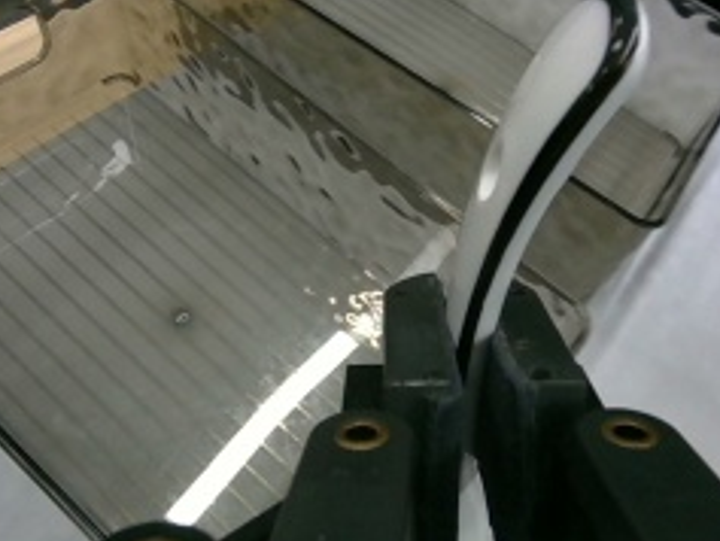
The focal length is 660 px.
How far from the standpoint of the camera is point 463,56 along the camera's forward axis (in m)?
0.392

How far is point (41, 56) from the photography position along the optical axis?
30.5cm

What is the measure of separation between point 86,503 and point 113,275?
9.5 centimetres

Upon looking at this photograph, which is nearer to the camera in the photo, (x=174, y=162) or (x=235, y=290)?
(x=235, y=290)

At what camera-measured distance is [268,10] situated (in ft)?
0.995

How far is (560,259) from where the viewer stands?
0.291 metres

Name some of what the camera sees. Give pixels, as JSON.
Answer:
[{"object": "held spoon", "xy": [539, 147]}]

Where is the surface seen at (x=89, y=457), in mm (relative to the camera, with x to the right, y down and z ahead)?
(-100, 69, 248)

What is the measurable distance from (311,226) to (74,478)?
0.474 ft

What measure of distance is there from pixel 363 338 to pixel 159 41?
0.546ft

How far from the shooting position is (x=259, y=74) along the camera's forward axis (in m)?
0.271

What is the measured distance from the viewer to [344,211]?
289mm

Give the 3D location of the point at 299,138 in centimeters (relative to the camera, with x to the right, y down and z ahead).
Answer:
(-2.5, -5.5, 27.6)

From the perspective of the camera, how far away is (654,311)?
319mm

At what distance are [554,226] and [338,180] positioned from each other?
0.307 ft

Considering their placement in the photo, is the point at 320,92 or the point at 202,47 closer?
the point at 202,47

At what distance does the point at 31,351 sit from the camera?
0.266 meters

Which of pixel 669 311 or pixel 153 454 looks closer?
pixel 153 454
